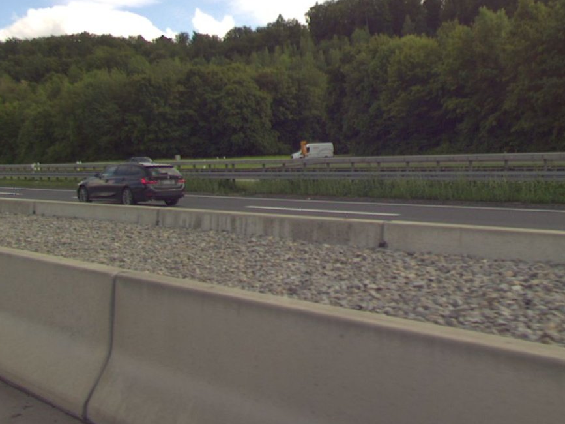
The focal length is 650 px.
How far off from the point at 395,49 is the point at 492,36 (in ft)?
37.4

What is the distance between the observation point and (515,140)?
163 ft

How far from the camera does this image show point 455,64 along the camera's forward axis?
5308cm

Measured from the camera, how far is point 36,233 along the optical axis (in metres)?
8.37

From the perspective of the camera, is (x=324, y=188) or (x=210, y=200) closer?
(x=210, y=200)

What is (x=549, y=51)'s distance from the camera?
42.3 meters

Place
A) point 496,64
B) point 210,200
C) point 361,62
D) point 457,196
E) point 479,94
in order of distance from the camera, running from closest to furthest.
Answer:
point 210,200
point 457,196
point 496,64
point 479,94
point 361,62

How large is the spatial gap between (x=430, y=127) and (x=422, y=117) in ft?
5.05

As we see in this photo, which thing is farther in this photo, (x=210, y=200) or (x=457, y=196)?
(x=457, y=196)

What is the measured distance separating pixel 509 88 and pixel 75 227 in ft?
143

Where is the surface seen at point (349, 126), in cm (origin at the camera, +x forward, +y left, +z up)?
(6418, -685, 836)

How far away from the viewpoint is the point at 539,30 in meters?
42.4

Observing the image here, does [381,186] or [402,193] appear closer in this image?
[402,193]

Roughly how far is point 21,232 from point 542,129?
139 feet

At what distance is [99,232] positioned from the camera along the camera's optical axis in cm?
803

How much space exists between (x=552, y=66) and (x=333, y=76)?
3164 cm

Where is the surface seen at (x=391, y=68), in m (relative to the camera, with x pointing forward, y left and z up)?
(58.79, -10.16, 12.94)

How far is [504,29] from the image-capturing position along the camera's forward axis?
50.7 metres

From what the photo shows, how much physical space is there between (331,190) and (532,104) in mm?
28288

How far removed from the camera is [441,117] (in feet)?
187

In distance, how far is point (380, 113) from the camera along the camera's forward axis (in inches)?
2451

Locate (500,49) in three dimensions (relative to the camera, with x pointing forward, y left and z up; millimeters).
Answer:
(46432, -16285, 11689)

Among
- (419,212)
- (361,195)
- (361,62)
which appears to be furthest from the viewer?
(361,62)
